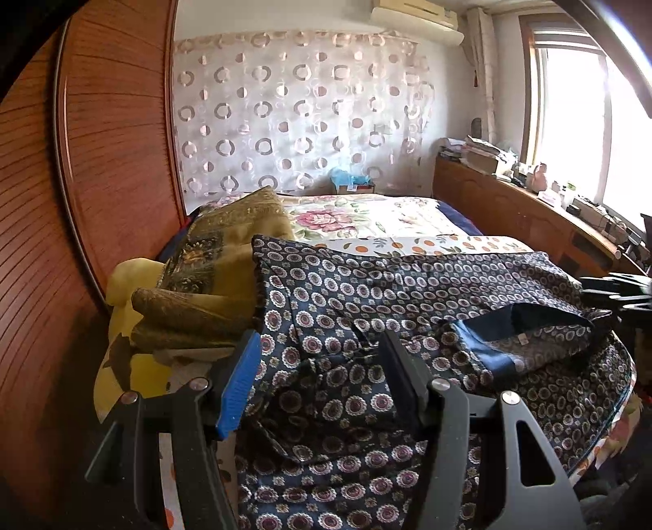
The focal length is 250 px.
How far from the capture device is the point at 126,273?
0.374 metres

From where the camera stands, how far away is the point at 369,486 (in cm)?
11.8

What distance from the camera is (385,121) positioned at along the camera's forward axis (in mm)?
1778

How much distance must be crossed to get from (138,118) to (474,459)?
1121 mm

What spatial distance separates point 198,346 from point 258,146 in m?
1.943

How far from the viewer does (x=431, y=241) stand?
0.421 metres

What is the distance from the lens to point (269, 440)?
0.456 feet

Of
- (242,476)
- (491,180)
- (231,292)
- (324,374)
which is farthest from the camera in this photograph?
(491,180)

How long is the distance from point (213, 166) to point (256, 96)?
0.664 meters

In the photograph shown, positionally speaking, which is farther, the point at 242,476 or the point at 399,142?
the point at 399,142

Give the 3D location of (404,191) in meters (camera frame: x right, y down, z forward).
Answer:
(0.780, -0.774, 2.145)

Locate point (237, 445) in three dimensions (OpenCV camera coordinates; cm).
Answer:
(-5.7, 11.7, 13.8)

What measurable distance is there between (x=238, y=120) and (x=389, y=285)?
1.938 m

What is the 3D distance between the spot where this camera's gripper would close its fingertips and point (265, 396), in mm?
65

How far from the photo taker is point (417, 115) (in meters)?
1.753

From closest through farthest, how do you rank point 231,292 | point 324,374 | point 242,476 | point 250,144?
point 242,476
point 324,374
point 231,292
point 250,144

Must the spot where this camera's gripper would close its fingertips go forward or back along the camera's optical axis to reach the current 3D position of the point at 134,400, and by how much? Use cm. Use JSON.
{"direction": "back", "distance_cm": 7.1}

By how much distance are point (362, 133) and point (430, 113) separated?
2.274ft

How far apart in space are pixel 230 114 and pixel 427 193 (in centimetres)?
188.8

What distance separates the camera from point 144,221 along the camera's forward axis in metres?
0.726

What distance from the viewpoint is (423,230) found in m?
1.104

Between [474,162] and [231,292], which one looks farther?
[474,162]

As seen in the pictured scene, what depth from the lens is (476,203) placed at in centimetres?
163.4

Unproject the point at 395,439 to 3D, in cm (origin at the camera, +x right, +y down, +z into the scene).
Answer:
(5.2, 11.3, 14.1)

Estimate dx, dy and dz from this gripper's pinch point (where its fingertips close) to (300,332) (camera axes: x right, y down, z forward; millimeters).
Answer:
(-14, 9, 59)

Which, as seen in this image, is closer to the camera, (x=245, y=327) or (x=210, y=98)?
(x=245, y=327)

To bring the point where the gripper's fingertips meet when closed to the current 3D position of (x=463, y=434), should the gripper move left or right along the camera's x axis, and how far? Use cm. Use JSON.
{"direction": "right", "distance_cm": 4.0}
